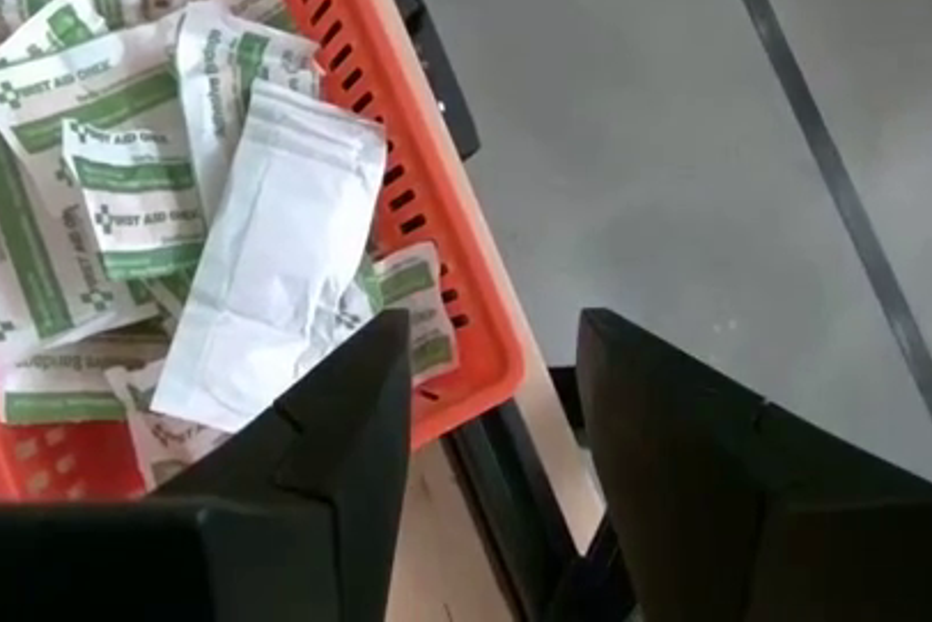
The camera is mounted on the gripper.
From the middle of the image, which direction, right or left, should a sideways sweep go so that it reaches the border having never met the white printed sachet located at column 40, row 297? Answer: right
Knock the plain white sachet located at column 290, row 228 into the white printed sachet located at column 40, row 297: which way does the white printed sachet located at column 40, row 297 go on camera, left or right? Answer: left
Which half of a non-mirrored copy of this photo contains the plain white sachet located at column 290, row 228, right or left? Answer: left
